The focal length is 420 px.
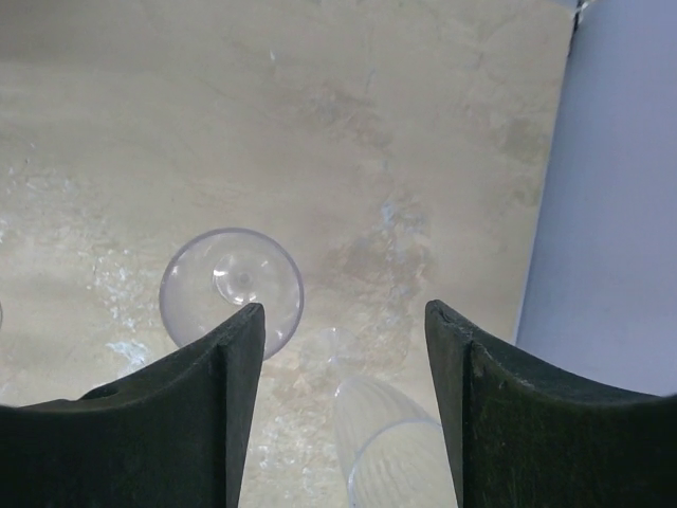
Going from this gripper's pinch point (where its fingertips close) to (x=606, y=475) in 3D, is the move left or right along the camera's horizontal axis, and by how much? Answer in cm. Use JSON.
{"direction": "right", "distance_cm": 3.3}

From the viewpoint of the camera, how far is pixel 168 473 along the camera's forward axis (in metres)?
0.07

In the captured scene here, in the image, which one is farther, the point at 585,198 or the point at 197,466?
the point at 585,198

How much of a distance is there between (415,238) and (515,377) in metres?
0.32

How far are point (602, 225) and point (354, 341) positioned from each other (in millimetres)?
251

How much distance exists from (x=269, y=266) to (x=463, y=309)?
7.54 inches

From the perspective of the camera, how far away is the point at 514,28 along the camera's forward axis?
41.3 cm

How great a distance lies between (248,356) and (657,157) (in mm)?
377

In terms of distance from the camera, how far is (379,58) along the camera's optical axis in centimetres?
38.4

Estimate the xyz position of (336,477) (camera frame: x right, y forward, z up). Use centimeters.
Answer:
(-0.8, 38.1, -20.2)

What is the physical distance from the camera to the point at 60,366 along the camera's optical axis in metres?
0.33

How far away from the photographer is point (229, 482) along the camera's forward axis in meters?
0.10

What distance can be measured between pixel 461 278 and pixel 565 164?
164 millimetres

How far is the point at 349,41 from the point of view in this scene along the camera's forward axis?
1.241ft

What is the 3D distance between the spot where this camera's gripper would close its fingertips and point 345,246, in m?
0.23

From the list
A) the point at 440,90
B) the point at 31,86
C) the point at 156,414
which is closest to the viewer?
the point at 156,414

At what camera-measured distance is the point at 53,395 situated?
1.089ft

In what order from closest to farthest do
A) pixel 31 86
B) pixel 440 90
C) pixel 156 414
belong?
pixel 156 414
pixel 31 86
pixel 440 90

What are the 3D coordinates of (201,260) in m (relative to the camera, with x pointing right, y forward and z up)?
(-0.123, 0.354, -0.001)

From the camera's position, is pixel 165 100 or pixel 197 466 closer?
pixel 197 466

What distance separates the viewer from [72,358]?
0.34 meters

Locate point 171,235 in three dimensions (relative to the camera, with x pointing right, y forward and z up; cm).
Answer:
(-14.7, 34.9, 2.0)

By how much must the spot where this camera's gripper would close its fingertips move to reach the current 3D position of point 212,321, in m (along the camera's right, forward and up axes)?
(-0.113, 0.206, -0.037)

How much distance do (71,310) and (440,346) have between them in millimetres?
330

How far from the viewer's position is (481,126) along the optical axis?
16.01 inches

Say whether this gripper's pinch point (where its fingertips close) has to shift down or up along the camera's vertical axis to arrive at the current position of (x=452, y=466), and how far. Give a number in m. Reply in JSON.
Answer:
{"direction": "down", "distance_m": 0.040}

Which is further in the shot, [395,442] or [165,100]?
[395,442]
